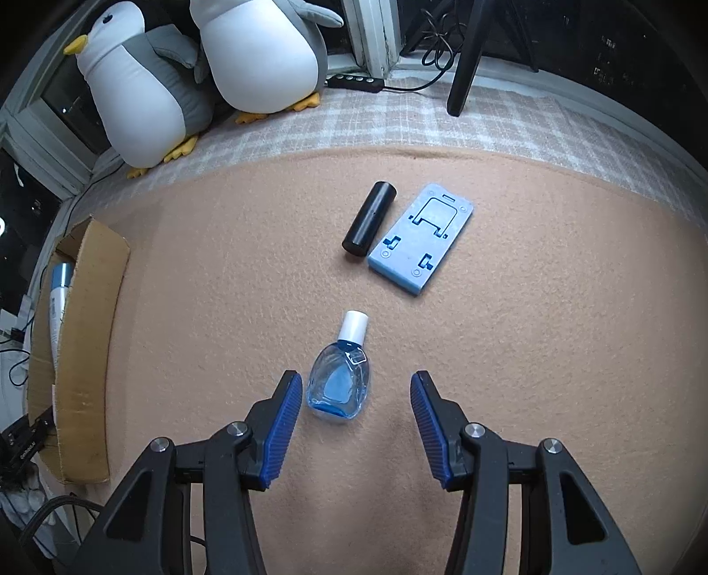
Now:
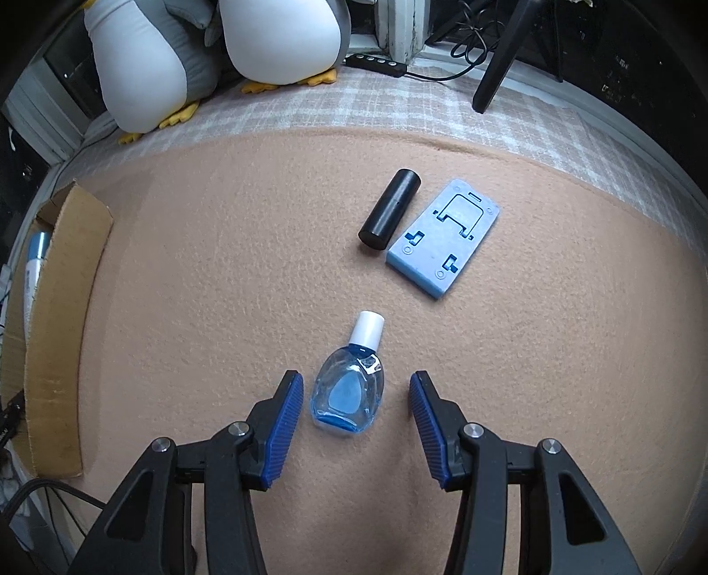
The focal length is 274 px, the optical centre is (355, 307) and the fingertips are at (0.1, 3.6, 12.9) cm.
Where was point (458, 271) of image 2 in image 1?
[433, 268]
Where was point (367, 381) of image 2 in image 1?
[353, 372]
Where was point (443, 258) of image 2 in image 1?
[418, 257]
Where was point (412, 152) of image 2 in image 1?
[389, 164]
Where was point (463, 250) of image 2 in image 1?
[437, 248]
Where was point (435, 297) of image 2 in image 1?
[414, 293]
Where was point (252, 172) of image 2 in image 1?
[250, 198]
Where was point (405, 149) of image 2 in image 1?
[384, 162]
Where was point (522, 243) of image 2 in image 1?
[499, 235]
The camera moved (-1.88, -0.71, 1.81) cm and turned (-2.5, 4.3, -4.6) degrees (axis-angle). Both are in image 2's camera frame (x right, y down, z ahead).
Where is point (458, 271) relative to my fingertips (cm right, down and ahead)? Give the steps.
Match in image 1: (433, 268)
Lens distortion: small
With the camera's turn undone = (433, 268) rotated by (2.5, -4.3, 4.6) degrees = (415, 262)
Shift in x = 415 - 458 = -43 px
Pixels from centre = 415 - 355 = 60 px
Depth = (focal length * move right - pixels from centre * move ahead) / shift = (274 * (-1.88) - 60 * 1.81) / (-43) = (-515.12 - 108.6) / (-43) = -623.72 / (-43) = 14.5 cm
Right of the camera ~ 5.8 cm
Down from the camera ~ -2.0 cm
Offset = (right, down, depth) - fingertips = (5.8, -2.0, 14.5) - (0.1, 3.6, 12.9) = (5.7, -5.6, 1.6) cm
Between the fingers? no
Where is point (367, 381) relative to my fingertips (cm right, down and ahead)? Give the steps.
Match in image 1: (353, 372)
Lens distortion: small
With the camera's turn undone = (353, 372) rotated by (2.5, -4.3, 4.6) degrees = (328, 359)
Shift in x = 328 - 367 = -39 px
Pixels from centre = 328 - 355 = -27 px
Depth = (focal length * move right - pixels from centre * move ahead) / shift = (274 * (-1.88) - (-27) * 1.81) / (-39) = (-515.12 - (-48.87)) / (-39) = -466.25 / (-39) = 12.0 cm
Right of the camera = (x - centre x) * depth / focal length = (367 - 355) * 12.0 / 274 = 0.5 cm
Down from the camera = (y - centre y) * depth / focal length = (381 - 307) * 12.0 / 274 = 3.2 cm
Offset = (right, down, depth) - fingertips = (0.5, 3.2, 12.0) - (0.1, 3.6, 12.9) = (0.4, -0.4, -0.9) cm
Between the fingers? yes
